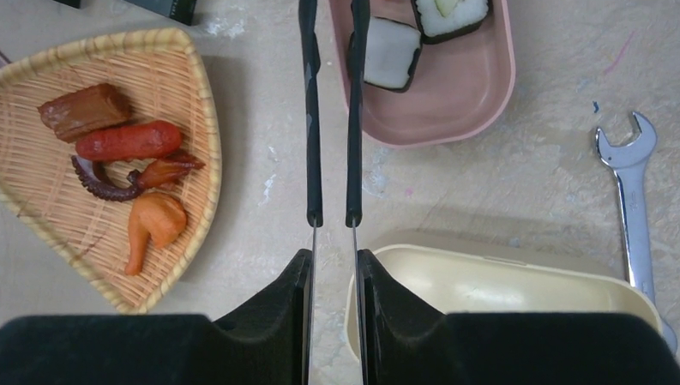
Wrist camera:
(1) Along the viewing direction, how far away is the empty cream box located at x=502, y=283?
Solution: 0.270 meters
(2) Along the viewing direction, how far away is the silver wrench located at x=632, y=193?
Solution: 0.242 meters
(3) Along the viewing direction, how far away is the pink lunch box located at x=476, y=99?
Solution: 0.252 meters
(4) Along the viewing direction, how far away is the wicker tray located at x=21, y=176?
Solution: 0.313 meters
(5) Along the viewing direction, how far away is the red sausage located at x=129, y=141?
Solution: 0.281 meters
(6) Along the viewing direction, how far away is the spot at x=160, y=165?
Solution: 0.287 meters
